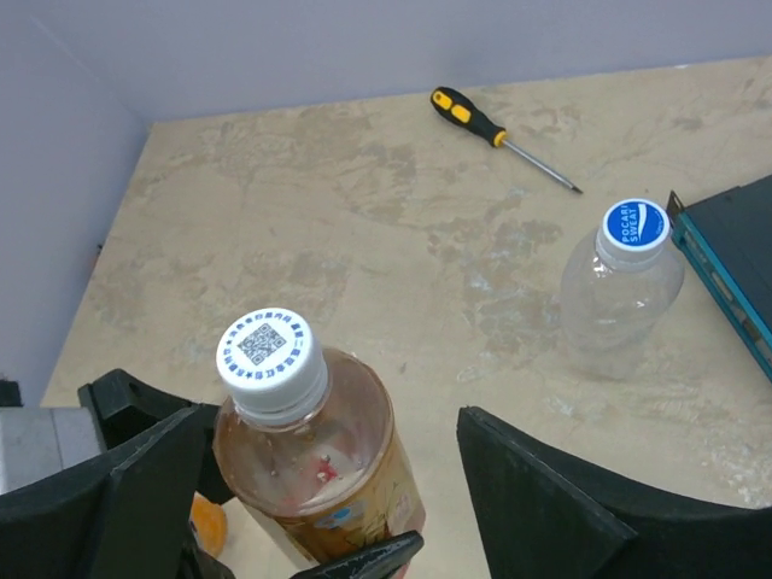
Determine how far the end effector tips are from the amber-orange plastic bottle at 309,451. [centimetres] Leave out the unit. 3.0
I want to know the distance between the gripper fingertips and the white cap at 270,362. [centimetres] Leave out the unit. 2.4
